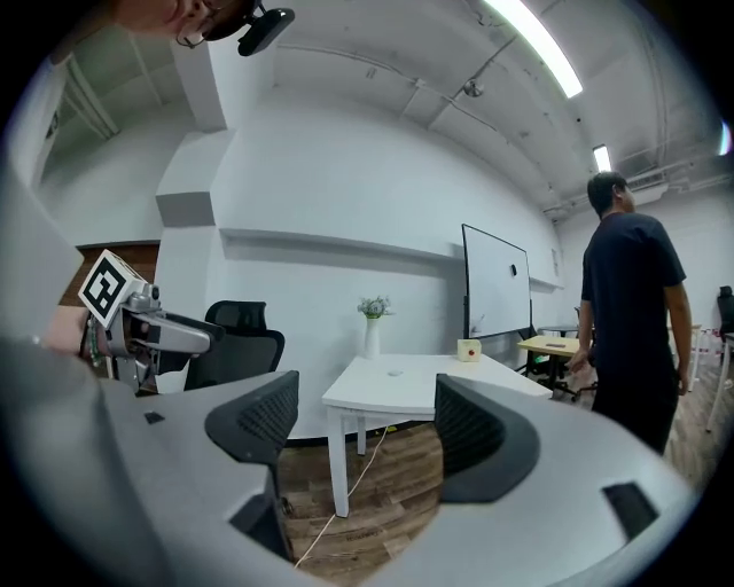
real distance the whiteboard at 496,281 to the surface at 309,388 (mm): 1711
